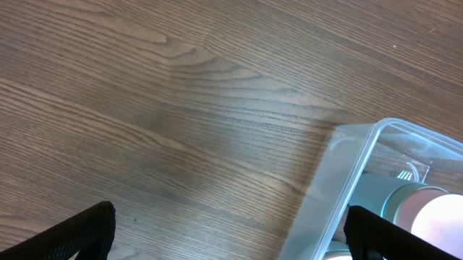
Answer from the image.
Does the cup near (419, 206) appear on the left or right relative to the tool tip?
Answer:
right
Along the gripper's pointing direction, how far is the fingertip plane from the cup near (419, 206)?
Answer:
9 cm
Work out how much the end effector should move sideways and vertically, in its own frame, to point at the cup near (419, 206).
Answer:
17 cm to the right, 8 cm down
